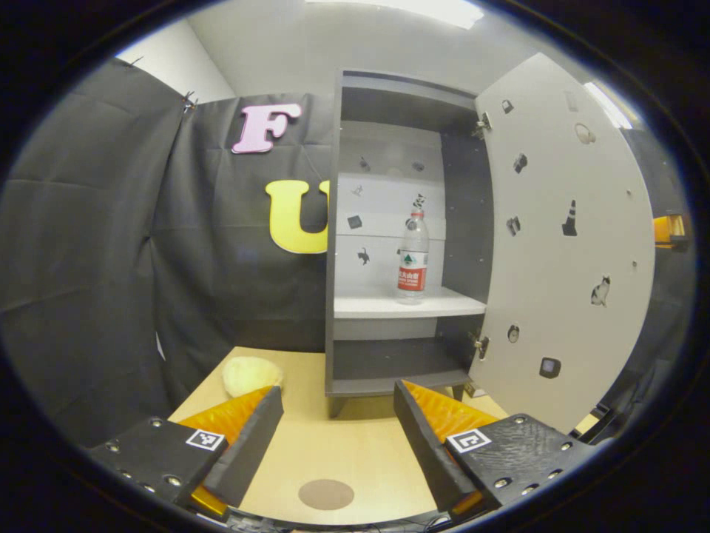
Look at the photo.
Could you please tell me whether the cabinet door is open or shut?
Open

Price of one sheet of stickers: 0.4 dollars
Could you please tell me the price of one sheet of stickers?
0.4 dollars

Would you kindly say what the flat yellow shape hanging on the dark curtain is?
A letter U

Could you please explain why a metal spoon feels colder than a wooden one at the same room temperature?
Metal conducts heat away from your hand faster than wood does.

What's the camera depth reading for the white shelf at pixel x=407, y=303? (in centimeters) Write numbers in words.
Fifty-one centimetres

Between point x=287, y=344 and point x=384, y=123, which is nearer the lens?
Point x=384, y=123

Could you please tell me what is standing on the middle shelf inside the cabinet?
A plastic bottle

